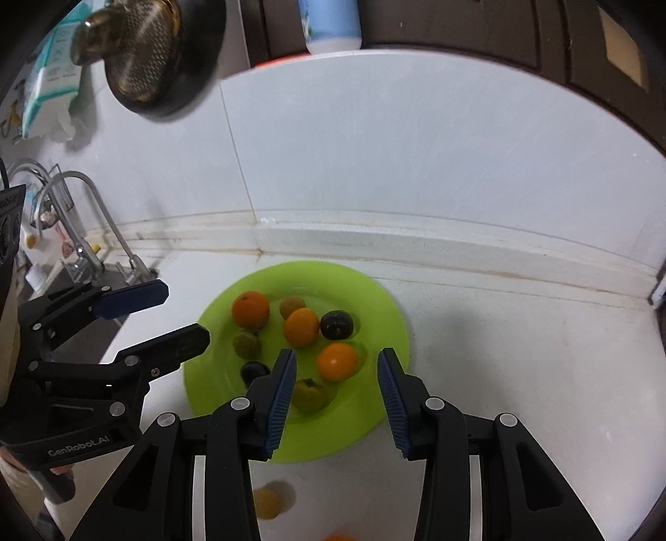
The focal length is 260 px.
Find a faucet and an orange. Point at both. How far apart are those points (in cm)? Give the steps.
Faucet: pixel (140, 273), depth ≈ 34.7 cm
Orange: pixel (338, 359), depth ≈ 19.8 cm
Gap in the image plane ≈ 34.9 cm
Depth gap = 34.7 - 19.8 = 14.9 cm
Total distance = sqrt(gap in the image plane^2 + depth gap^2) = sqrt(34.9^2 + 14.9^2) = 37.9 cm
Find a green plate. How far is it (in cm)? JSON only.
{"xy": [327, 286], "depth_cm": 28.2}
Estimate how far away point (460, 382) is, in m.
0.200
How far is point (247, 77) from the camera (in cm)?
19.4
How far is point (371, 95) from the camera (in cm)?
19.4
